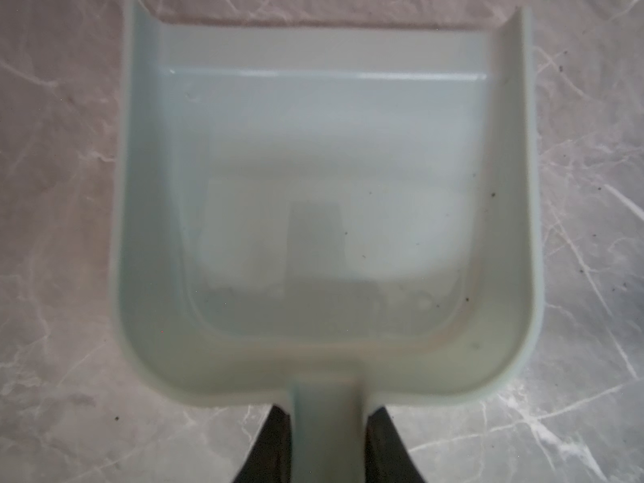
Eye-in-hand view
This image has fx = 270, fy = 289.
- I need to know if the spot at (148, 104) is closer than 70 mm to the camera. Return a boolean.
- false
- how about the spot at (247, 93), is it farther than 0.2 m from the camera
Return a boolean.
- false
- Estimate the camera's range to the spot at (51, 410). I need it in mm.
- 137 mm
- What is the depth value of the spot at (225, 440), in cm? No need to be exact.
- 14 cm
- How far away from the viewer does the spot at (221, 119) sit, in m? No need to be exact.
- 0.11 m
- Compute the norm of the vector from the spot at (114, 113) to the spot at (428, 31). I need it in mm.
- 131 mm
